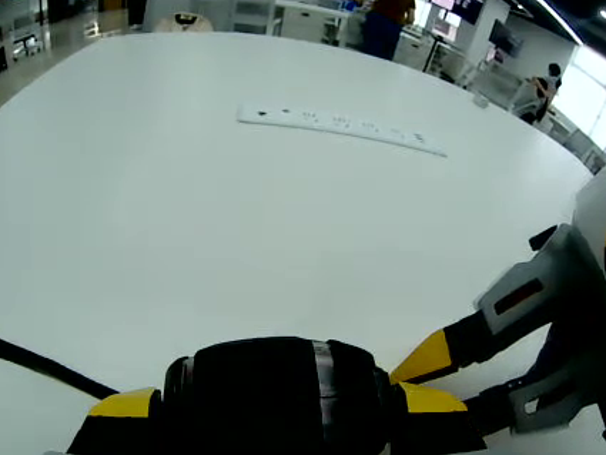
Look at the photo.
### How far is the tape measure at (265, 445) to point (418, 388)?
about 5.9 centimetres

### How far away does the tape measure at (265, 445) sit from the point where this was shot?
about 7.2 centimetres

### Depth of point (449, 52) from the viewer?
about 322.0 centimetres

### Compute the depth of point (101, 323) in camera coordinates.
about 14.4 centimetres

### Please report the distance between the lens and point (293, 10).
about 255.4 centimetres

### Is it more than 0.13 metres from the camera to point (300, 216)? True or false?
true

